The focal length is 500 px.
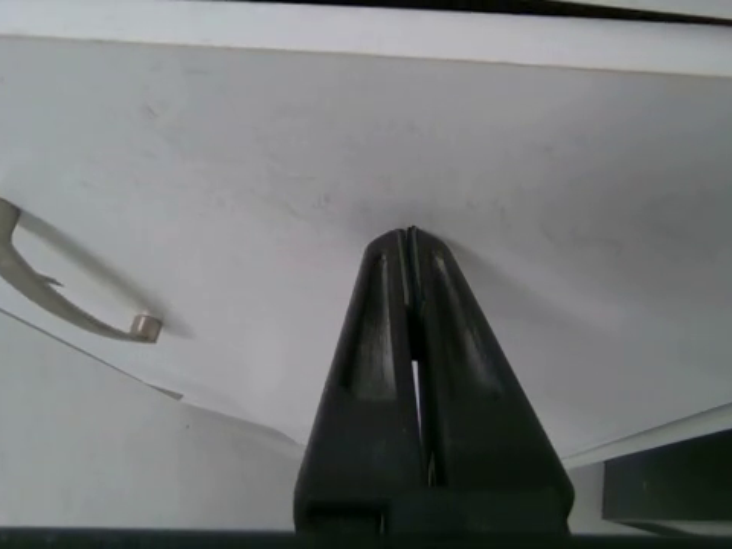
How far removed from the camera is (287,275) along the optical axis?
0.18m

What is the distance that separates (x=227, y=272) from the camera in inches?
7.73

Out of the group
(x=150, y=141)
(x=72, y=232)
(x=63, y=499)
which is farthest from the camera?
(x=63, y=499)

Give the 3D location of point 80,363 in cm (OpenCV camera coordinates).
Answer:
(-56.7, 17.7, 99.5)

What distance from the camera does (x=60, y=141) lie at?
14.2 cm

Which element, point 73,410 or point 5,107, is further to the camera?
point 73,410

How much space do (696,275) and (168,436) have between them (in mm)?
969

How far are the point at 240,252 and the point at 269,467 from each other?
2.663 feet

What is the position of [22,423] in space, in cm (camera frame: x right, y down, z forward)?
(-65.8, 28.5, 96.1)

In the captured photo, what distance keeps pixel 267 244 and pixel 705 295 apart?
130 millimetres

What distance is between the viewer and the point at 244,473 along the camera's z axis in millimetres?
896

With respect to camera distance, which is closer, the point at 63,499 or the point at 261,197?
the point at 261,197

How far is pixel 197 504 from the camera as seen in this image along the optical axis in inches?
34.77

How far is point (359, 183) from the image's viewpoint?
12.6cm

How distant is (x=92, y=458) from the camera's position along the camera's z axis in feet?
3.04

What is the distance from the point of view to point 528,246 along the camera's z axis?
0.432 ft

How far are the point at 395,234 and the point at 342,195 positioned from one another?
0.02 metres
